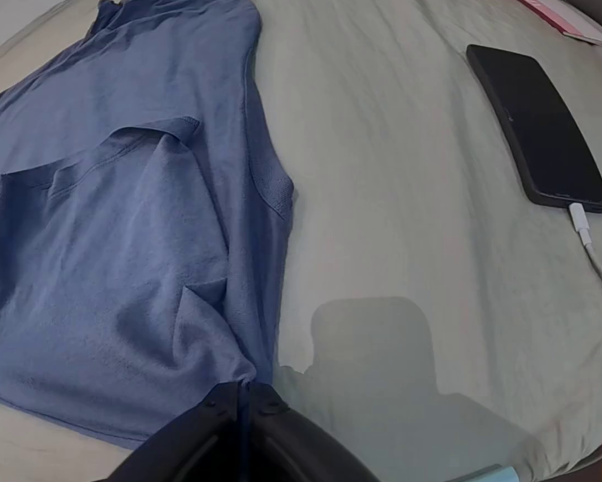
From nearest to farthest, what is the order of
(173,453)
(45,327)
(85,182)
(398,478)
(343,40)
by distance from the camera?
(173,453)
(398,478)
(45,327)
(85,182)
(343,40)

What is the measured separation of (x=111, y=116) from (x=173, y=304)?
7.96 inches

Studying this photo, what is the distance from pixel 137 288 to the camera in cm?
14.9

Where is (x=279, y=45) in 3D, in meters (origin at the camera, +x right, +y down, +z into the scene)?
(-0.013, -0.176, 0.250)

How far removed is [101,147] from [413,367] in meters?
0.253

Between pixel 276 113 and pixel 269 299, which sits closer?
pixel 269 299

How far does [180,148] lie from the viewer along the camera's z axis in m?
0.189

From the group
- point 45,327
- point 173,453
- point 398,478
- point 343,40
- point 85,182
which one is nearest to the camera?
point 173,453

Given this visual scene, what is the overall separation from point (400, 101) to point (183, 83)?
6.97 inches

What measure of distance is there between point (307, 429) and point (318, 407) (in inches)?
2.14

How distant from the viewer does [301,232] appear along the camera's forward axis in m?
0.161

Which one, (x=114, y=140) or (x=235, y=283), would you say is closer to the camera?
(x=235, y=283)

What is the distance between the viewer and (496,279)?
0.140 meters

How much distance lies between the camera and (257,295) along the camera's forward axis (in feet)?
0.477

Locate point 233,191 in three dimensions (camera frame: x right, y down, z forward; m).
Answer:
(-0.037, -0.028, 0.172)

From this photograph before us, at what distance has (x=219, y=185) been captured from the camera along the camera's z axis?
178 mm

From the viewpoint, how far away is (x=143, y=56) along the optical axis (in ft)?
0.925

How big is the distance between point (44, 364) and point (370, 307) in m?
0.186

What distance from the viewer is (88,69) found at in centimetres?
30.1

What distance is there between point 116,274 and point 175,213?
0.165 ft

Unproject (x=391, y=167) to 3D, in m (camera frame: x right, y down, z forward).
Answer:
(0.053, -0.042, 0.174)

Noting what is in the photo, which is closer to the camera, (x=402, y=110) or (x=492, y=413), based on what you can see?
(x=492, y=413)

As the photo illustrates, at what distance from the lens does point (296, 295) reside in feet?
0.483
